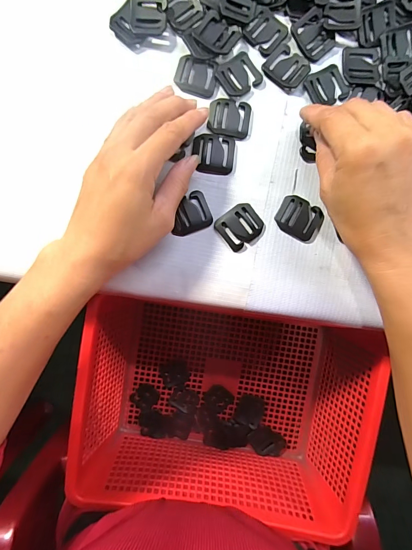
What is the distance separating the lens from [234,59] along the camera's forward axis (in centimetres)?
26.7

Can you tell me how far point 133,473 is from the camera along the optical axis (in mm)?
358

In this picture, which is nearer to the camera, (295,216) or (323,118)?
(323,118)

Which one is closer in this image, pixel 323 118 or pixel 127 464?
pixel 323 118

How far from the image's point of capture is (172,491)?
342mm

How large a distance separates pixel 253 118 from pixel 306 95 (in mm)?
50

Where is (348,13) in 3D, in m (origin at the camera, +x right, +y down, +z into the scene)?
(0.118, -0.217, 0.263)

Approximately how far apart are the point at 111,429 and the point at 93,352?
136mm

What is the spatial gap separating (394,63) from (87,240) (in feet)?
0.958

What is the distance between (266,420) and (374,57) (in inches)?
16.21

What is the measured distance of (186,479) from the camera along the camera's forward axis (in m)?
0.356

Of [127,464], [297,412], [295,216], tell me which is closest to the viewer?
[295,216]

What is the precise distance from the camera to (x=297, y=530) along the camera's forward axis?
326mm

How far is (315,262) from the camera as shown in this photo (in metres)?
0.266

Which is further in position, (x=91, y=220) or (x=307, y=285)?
(x=307, y=285)

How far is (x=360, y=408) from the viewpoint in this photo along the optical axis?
0.338 m

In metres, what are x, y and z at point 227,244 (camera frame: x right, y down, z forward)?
(0.018, -0.025, 0.265)

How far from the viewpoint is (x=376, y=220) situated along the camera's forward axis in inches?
7.88

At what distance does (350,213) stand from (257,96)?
137mm

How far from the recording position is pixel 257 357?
16.33 inches

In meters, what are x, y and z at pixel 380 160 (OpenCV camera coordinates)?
(0.101, -0.066, 0.185)

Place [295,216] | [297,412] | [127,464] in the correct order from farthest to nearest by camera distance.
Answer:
[297,412] > [127,464] > [295,216]

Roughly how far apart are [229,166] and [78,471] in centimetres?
33.3
